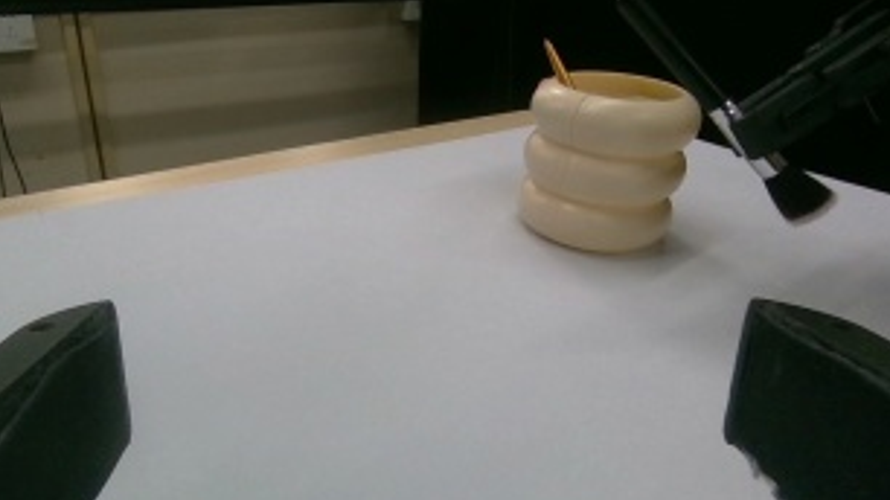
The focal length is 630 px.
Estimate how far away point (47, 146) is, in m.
1.42
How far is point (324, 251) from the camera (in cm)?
40.2
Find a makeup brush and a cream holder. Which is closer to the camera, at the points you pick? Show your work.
Makeup brush: pixel (804, 199), depth ≈ 30.9 cm
Cream holder: pixel (620, 123), depth ≈ 36.4 cm
Depths: 30.9 < 36.4
Closer to the camera: makeup brush
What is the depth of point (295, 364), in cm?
29.8
